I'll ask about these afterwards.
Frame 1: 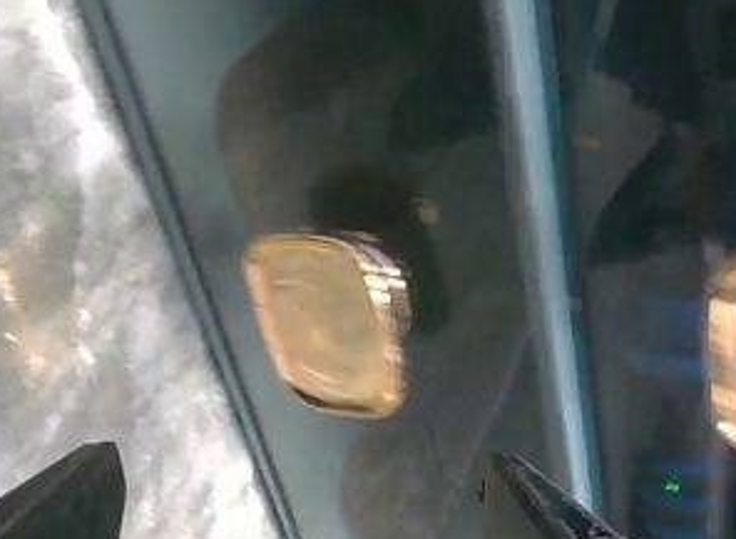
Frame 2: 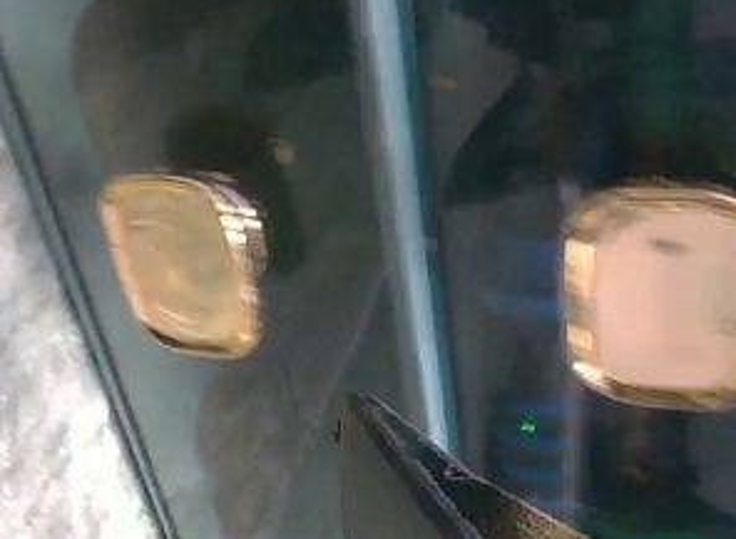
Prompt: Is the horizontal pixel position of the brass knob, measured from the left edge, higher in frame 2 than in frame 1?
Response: no

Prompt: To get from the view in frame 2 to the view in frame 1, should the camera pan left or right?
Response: left

